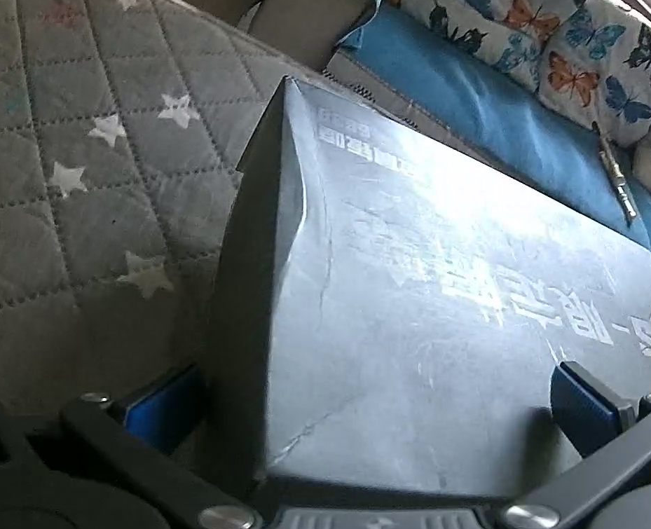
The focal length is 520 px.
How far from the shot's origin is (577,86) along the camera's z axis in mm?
1612

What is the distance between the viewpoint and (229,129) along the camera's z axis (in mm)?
330

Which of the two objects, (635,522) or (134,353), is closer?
(635,522)

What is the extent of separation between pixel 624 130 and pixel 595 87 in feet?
0.756

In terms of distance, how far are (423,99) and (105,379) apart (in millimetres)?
1138

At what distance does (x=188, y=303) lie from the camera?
25.3 cm

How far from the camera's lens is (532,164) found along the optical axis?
50.66 inches

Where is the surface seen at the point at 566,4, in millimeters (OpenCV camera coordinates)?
(807, -890, 1486)

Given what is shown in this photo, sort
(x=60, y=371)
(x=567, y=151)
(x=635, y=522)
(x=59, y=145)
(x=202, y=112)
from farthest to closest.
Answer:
(x=567, y=151) → (x=202, y=112) → (x=59, y=145) → (x=60, y=371) → (x=635, y=522)

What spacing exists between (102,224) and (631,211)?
1585mm

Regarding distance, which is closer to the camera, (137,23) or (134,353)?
(134,353)

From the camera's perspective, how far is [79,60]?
0.298 m

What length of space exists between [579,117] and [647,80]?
33.7 centimetres

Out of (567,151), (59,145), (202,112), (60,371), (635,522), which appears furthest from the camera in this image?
(567,151)

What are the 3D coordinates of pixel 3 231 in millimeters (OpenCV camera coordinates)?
(-159, -14, 222)

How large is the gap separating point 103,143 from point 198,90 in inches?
3.48

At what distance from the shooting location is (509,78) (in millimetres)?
1572

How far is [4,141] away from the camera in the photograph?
0.244 metres

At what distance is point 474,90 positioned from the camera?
1377 millimetres

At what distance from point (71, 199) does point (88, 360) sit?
0.088m

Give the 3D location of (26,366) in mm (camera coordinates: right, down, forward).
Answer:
(-131, 45, 198)

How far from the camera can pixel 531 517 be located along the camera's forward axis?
6.1cm
